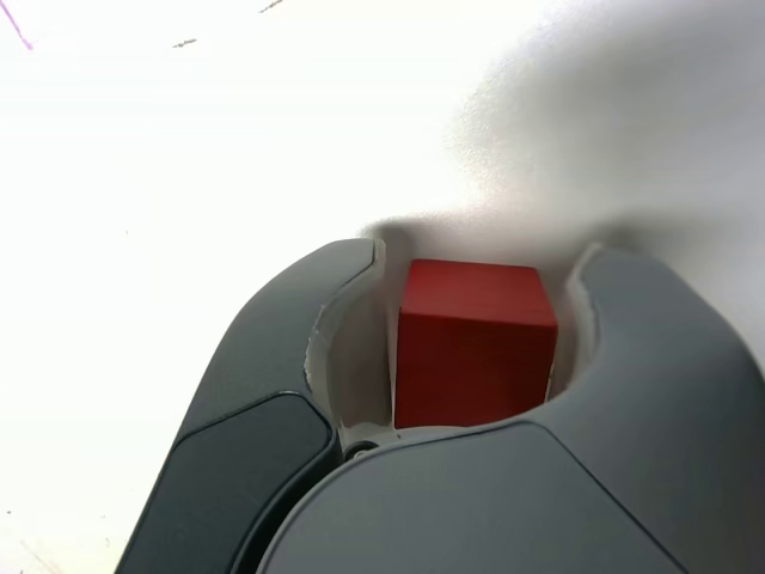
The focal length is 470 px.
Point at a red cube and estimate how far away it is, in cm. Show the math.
Position in the image: (476, 322)
Opposite edges: (399, 343), (554, 350)
Apparent size = √((554 - 399)² + (350 - 343)²) = 155 px
True size ≈ 3.8 cm
Distance from the camera = focal length · true size / apparent size = 470 · 3.8 / 155 = 11.5 cm
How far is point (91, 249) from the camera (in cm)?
17.5
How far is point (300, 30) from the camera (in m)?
0.131
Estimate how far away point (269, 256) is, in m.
0.163
